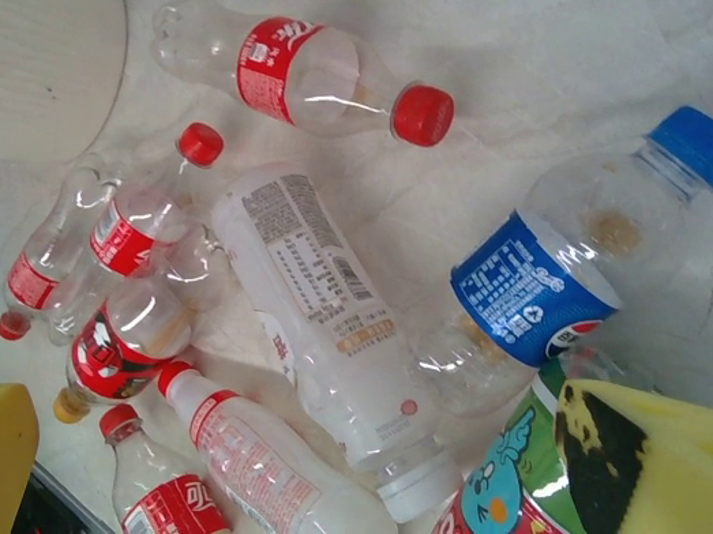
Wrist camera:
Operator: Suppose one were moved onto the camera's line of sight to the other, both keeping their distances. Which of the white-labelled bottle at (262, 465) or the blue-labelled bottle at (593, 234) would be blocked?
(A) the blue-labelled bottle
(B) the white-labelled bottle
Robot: (B)
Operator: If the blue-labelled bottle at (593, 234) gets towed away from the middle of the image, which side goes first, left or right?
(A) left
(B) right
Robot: (B)
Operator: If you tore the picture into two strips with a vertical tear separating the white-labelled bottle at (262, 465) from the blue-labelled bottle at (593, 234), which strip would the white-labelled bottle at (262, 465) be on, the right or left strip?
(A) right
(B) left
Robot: (B)
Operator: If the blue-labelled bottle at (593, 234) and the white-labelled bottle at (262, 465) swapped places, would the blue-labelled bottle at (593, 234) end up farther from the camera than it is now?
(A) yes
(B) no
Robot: (A)
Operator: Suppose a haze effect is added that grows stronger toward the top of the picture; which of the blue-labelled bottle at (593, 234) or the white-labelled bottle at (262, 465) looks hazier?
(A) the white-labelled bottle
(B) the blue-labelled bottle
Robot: (B)
